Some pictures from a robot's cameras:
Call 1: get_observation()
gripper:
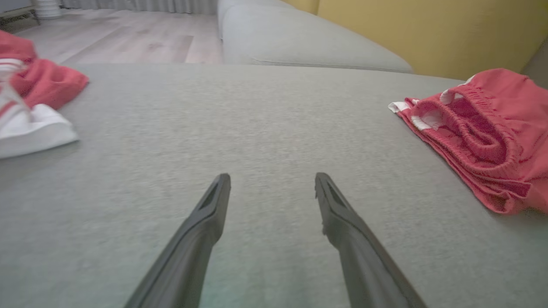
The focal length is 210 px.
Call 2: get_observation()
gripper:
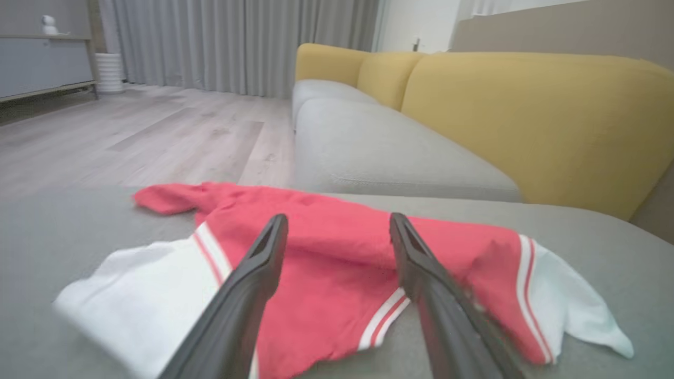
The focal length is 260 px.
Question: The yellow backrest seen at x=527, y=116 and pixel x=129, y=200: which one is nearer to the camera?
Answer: pixel x=129, y=200

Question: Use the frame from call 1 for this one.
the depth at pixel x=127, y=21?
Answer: 229.0 cm

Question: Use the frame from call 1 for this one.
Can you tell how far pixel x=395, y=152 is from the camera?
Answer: 19.8 cm

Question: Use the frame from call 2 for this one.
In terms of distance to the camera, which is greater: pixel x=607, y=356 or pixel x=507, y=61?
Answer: pixel x=507, y=61

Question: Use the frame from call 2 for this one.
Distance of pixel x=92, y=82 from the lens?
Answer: 209.1 cm

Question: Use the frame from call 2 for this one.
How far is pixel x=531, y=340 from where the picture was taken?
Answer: 17.9 cm

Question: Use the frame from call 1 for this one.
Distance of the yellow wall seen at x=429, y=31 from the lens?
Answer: 66.8 cm

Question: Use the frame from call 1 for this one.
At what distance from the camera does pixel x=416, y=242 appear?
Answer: 13.7 cm

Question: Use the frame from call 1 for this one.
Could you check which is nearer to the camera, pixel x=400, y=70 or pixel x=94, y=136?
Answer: pixel x=94, y=136

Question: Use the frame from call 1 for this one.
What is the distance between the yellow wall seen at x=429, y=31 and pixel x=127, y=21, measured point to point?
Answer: 283.8 cm

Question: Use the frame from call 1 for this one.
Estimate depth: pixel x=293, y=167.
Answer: 17.0 cm

